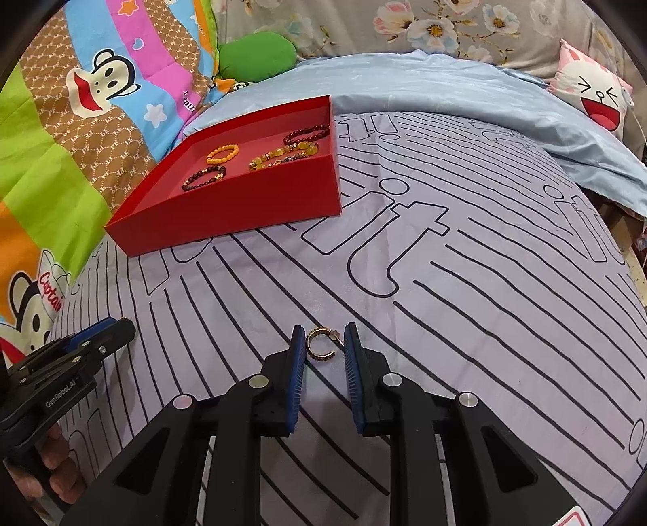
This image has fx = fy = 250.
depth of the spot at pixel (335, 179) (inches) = 6
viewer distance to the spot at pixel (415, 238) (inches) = 6
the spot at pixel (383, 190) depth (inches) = 8
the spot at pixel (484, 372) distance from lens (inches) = 4
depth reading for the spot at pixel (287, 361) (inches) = 4
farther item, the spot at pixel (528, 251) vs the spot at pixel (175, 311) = spot at pixel (175, 311)
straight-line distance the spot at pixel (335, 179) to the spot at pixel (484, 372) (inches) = 6
